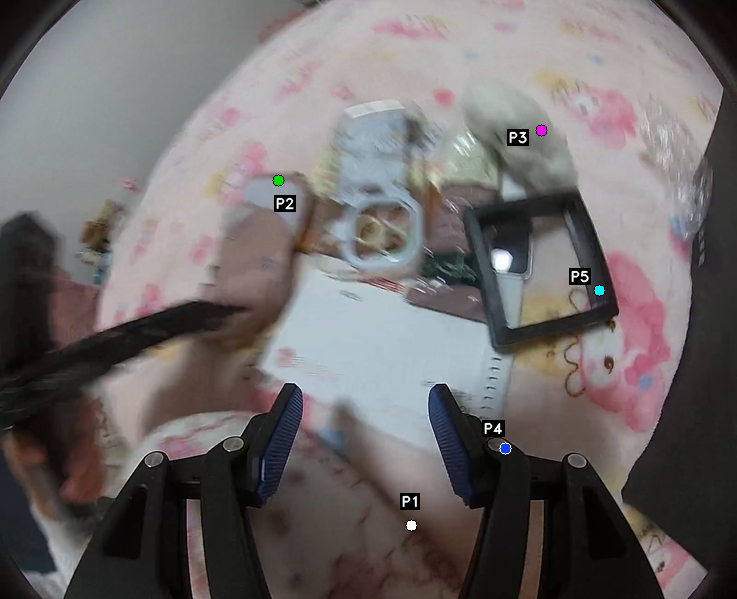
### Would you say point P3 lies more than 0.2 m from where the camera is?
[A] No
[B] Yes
A

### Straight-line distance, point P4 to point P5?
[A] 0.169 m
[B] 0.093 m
B

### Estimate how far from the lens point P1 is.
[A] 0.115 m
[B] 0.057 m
A

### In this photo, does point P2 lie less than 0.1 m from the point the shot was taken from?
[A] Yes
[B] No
B

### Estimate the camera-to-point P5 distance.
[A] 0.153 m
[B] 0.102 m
B

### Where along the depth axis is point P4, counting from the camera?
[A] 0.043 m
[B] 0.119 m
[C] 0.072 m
C

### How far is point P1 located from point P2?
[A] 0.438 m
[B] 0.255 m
B

